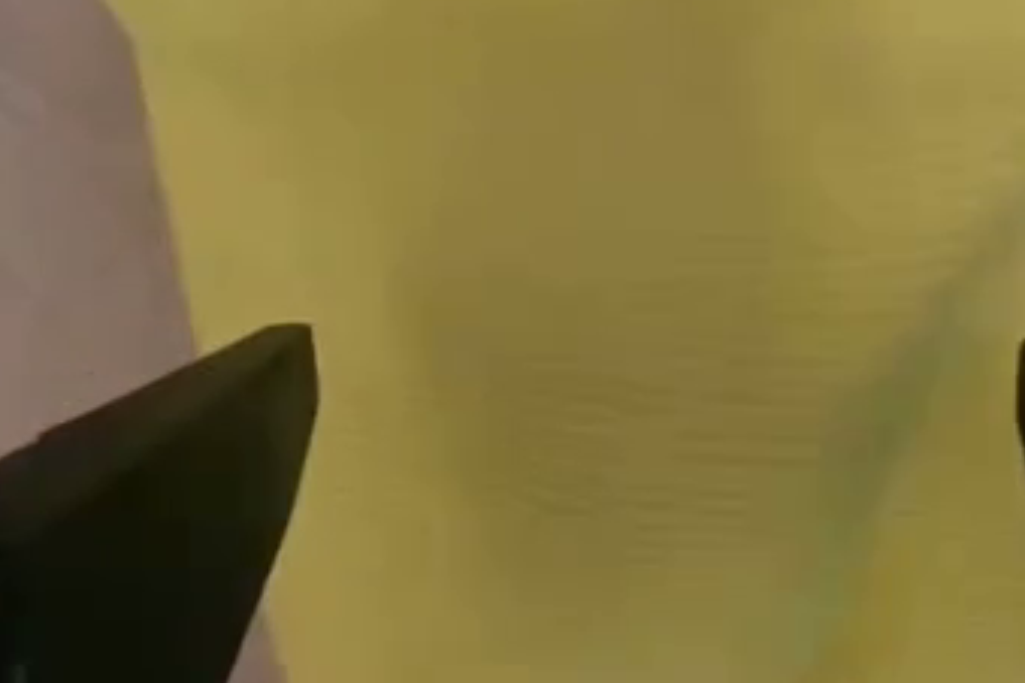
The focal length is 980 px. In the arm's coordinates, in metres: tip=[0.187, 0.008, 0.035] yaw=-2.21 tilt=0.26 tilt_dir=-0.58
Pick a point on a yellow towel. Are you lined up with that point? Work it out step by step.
Yellow towel: at (633, 255)
Going straight down, the gripper lands at: (655, 290)
Error right in the image ~ -0.004 m
Error up in the image ~ 0.005 m
Image right, in the arm's axes = (cos(yaw), sin(yaw)) = (cos(-2.21), sin(-2.21)) = (-0.597, -0.803)
Image up, in the arm's axes = (-sin(yaw), cos(yaw)) = (0.803, -0.597)
Move = error right * image right + error up * image up = -0.004 * (-0.597, -0.803) + 0.005 * (0.803, -0.597) = (0.006, 0.000) m
New position = tip + move = (0.187, 0.008) + (0.006, 0.000) = (0.193, 0.008) m
Length of the move = sqrt(0.006**2 + 0.000**2) = 0.006 m
Lined up (within 0.02 m)? 0.006 < 0.02, so yes
